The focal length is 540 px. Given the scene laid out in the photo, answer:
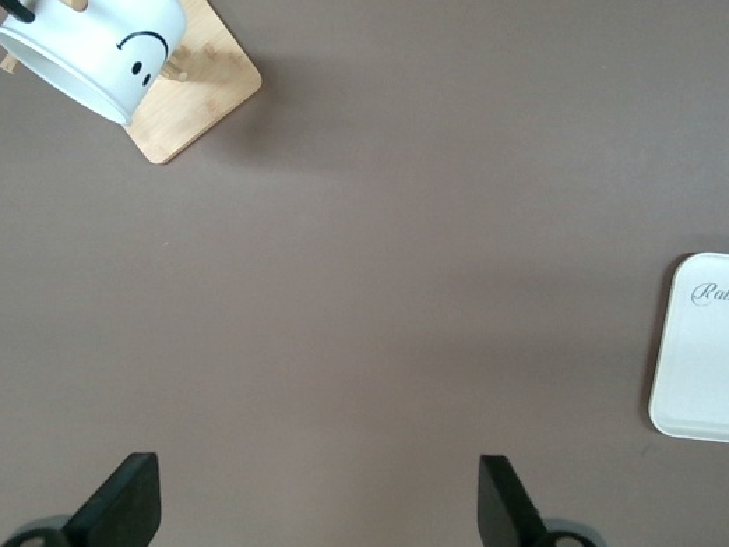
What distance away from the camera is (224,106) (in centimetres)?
60.8

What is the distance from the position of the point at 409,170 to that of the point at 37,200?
1.451 feet

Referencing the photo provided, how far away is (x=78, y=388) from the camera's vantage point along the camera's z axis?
2.163 feet

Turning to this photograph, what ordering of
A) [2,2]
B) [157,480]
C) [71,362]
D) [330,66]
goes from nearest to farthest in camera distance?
[157,480]
[2,2]
[330,66]
[71,362]

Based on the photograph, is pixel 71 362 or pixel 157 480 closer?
pixel 157 480

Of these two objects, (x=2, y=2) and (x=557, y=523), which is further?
(x=557, y=523)

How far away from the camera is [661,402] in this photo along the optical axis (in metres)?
0.641

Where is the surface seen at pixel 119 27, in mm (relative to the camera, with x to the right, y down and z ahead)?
(-153, -154, 333)

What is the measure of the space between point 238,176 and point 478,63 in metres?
0.300

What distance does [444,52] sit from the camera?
1.985 ft

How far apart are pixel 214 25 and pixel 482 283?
16.54 inches

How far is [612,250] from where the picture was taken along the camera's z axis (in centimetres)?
62.8

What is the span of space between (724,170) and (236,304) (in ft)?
1.901

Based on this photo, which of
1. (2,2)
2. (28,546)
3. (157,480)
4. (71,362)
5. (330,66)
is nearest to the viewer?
(28,546)

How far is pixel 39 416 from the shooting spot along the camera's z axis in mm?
665

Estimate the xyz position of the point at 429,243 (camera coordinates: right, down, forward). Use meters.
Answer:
(0.075, -0.035, 0.631)

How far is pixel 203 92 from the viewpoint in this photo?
60.6 centimetres

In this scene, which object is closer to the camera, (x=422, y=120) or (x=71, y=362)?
(x=422, y=120)

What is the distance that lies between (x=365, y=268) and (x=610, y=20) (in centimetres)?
38.5

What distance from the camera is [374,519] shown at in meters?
0.673

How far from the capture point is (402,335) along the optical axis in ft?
2.114

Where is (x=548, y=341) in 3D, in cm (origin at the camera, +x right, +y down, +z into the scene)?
(21.7, 8.0, 64.2)

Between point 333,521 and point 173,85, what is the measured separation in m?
0.557
